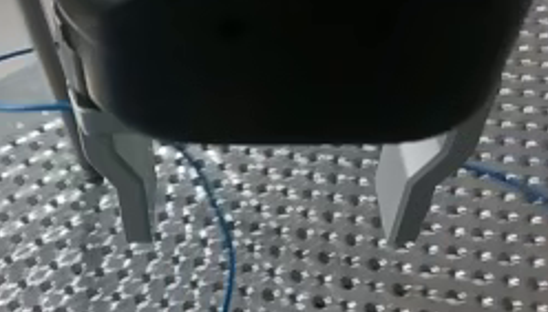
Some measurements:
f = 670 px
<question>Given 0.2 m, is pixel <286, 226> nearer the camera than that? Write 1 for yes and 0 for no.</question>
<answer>0</answer>
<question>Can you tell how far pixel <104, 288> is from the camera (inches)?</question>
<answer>Depth: 14.6 in.</answer>
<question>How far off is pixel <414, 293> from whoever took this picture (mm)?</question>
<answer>371 mm.</answer>
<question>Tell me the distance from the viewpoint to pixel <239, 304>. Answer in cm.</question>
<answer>Somewhere near 36.6 cm.</answer>
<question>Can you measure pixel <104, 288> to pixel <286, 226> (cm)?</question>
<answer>Roughly 11.1 cm in a straight line.</answer>
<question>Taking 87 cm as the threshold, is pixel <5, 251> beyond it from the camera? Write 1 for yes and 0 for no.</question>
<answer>0</answer>
